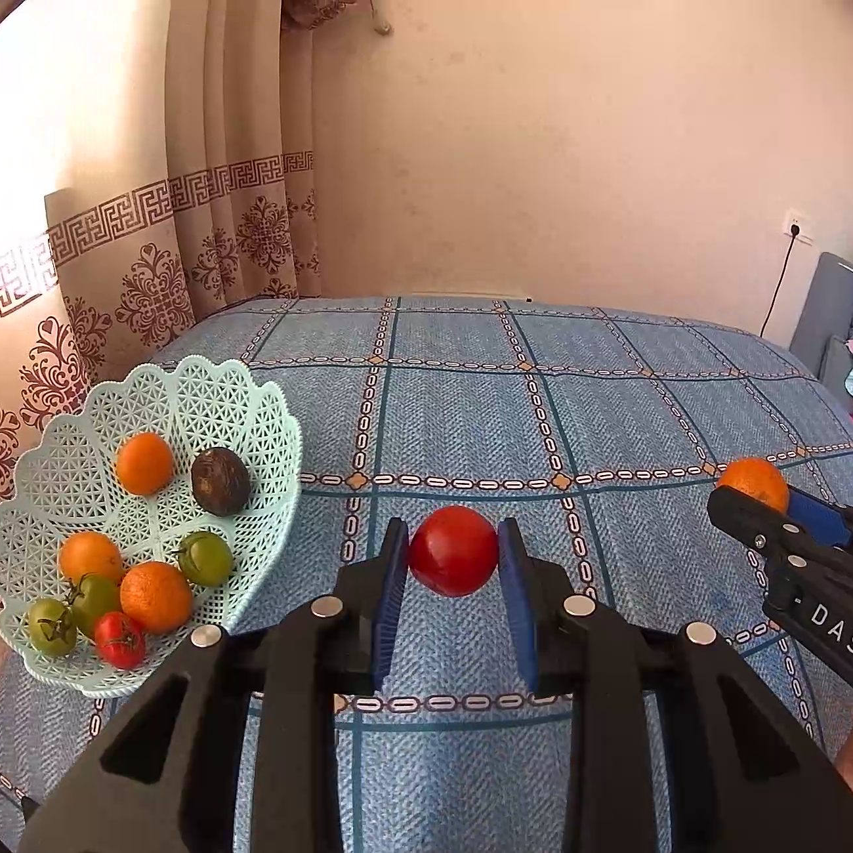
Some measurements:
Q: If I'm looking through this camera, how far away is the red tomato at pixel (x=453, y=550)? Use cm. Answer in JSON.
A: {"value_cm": 11.4}
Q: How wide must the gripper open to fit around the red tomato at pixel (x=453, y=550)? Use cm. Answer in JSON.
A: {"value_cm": 2.7}
